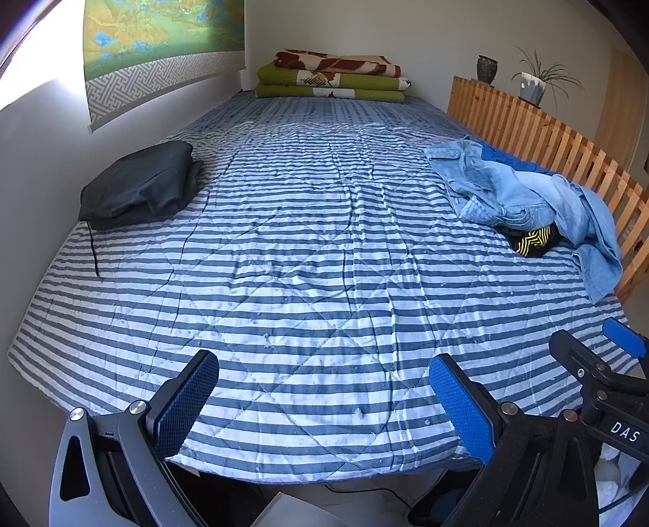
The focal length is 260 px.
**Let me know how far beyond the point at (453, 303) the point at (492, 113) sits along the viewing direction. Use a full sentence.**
The difference in camera distance, the point at (492, 113) minus the point at (453, 303), is 21.1 inches.

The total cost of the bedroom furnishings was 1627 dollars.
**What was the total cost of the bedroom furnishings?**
1627 dollars

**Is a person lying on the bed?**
No, nobody is.

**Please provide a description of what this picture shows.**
The picture shows a bed with a blue and white striped cover, on which lie a black item, some denim clothing and a stack of folded patterned textiles, with a slatted wooden panel to the right and black gripper fingers in the foreground.

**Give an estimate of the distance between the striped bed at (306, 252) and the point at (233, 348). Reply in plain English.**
Straight-line distance, the striped bed at (306, 252) to the point at (233, 348): 6.6 inches.

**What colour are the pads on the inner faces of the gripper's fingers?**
Blue

